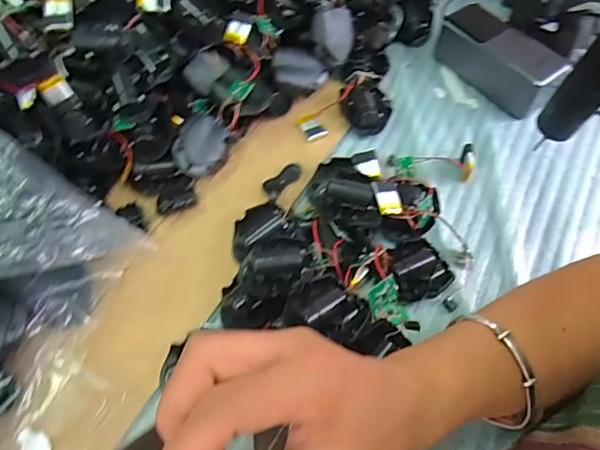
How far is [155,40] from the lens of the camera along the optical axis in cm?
46.6

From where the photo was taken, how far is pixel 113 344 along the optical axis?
377 mm

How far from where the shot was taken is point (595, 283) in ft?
1.004

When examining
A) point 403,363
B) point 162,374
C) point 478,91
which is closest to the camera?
point 403,363

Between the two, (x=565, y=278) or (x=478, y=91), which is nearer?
(x=565, y=278)

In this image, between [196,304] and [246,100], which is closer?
[196,304]

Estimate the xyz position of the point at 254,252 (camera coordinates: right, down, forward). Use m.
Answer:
(-0.035, 0.021, 0.371)

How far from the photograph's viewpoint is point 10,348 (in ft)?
1.212

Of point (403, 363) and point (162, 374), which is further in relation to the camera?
point (162, 374)

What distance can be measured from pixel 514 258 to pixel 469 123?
15.9cm

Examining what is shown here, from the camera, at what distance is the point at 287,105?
51.0 cm

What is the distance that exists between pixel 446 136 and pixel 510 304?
9.00 inches

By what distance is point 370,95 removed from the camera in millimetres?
499

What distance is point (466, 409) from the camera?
258 millimetres

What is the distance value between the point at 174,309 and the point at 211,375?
0.198 m

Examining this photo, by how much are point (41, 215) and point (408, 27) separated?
42.4cm

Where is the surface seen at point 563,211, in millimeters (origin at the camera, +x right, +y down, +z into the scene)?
(242, -13, 446)

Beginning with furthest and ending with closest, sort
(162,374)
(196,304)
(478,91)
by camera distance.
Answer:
(478,91) → (196,304) → (162,374)

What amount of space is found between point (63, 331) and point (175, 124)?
0.215 m

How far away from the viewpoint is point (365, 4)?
51.8 centimetres

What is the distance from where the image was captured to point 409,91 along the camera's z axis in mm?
511

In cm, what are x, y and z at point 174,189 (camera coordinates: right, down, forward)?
(-11.9, -3.4, 46.0)

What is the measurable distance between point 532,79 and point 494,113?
52 millimetres
